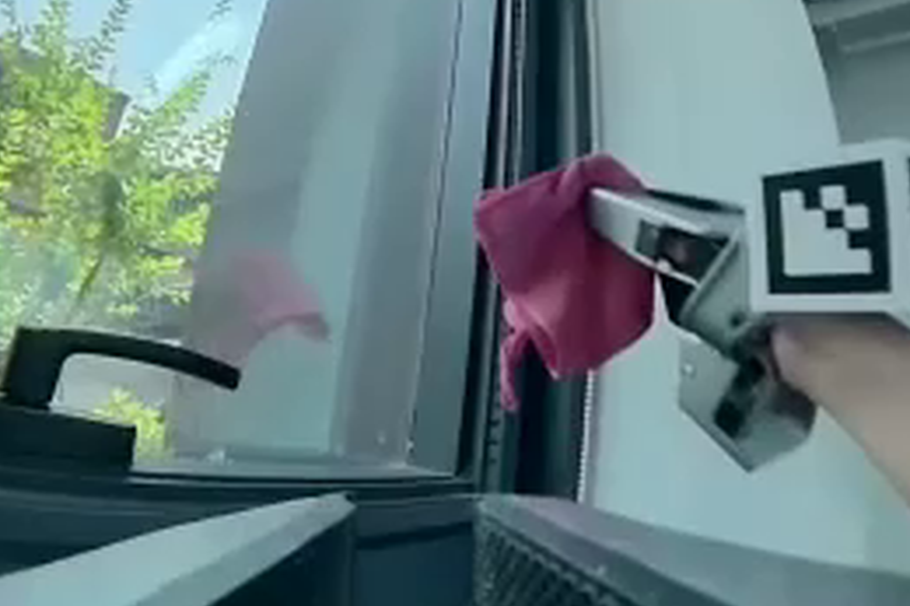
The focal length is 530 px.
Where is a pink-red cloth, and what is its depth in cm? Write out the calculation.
Location: (575, 299)
Opposite edges: (553, 172), (584, 369)
Apparent size = √((584 − 553)² + (369 − 172)²) = 199 px
Real size ≈ 11.9 cm
Distance from the camera = focal length × real size / apparent size = 530 × 11.9 / 199 = 31.7 cm
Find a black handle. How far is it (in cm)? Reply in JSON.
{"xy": [40, 355], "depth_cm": 21.9}
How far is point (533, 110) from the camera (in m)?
0.515
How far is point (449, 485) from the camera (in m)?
0.388
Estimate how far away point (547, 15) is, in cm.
55.6
